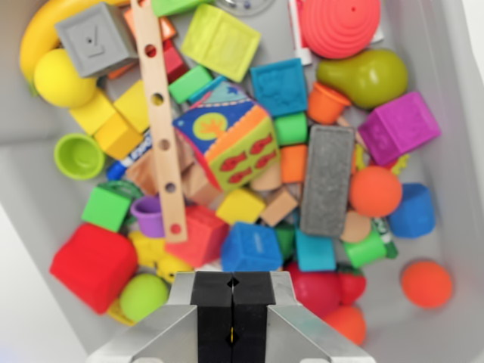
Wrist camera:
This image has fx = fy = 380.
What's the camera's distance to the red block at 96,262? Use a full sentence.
The depth of the red block at 96,262 is 0.457 meters.
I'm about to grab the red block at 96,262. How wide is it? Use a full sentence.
The real width of the red block at 96,262 is roughly 0.088 meters.
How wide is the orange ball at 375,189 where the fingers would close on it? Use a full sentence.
The real width of the orange ball at 375,189 is roughly 0.058 meters.
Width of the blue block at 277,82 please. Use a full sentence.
A gripper closing on the blue block at 277,82 needs an opening of about 0.055 meters.
